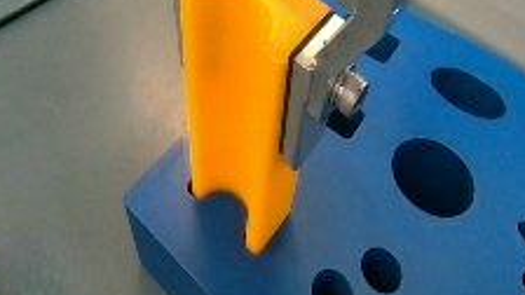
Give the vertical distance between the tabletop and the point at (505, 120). Approximately 49 mm
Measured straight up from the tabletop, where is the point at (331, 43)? Approximately 137 mm
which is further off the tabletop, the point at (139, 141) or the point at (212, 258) The point at (212, 258)
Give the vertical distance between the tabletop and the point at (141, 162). Approximately 0 mm
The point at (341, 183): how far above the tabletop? Approximately 47 mm
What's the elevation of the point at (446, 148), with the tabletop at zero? Approximately 49 mm
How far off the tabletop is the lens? Approximately 203 mm
